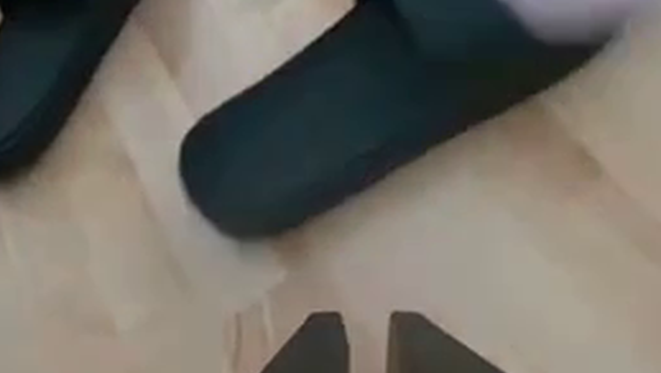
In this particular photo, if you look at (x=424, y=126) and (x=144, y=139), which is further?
(x=144, y=139)

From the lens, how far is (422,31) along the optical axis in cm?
36.4

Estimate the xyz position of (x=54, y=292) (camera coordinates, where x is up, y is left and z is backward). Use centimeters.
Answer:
(-5.9, 15.4, -45.9)

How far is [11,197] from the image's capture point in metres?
0.52

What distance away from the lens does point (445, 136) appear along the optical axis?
1.306 feet

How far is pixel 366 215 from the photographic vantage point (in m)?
0.40

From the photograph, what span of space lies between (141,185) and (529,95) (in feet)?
0.72

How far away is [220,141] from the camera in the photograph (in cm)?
41.7

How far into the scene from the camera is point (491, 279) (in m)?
0.35

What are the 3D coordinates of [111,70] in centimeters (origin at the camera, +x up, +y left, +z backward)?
(7.7, 14.6, -54.7)

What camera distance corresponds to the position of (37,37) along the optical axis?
550mm

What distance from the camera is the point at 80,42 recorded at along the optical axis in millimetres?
534

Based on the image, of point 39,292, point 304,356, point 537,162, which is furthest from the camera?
point 39,292

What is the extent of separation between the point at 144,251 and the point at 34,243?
84 mm

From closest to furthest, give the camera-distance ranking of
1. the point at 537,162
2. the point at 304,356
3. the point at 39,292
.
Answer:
the point at 304,356 → the point at 537,162 → the point at 39,292

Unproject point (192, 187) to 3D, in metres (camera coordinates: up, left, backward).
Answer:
(-0.001, 0.069, -0.413)

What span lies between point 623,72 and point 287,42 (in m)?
0.19

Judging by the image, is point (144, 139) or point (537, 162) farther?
point (144, 139)

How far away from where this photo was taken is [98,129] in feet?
1.70

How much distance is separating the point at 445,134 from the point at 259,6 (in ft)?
0.59

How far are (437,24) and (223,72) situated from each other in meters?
0.17

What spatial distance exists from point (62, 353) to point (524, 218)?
24.6 centimetres
